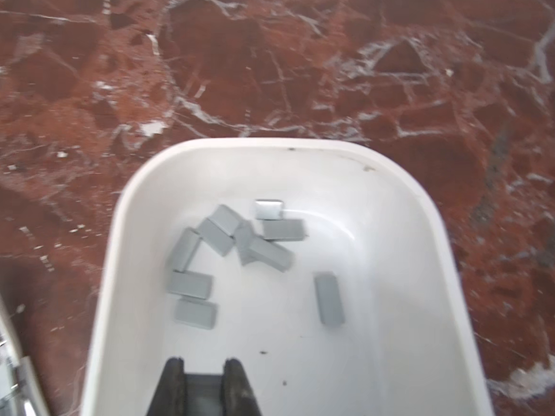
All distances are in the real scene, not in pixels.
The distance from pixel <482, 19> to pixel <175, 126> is 29.2 cm.
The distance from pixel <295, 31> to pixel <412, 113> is 12.3 cm.
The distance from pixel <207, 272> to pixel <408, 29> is 27.4 cm.
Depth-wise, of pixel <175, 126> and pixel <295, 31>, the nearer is pixel <175, 126>.
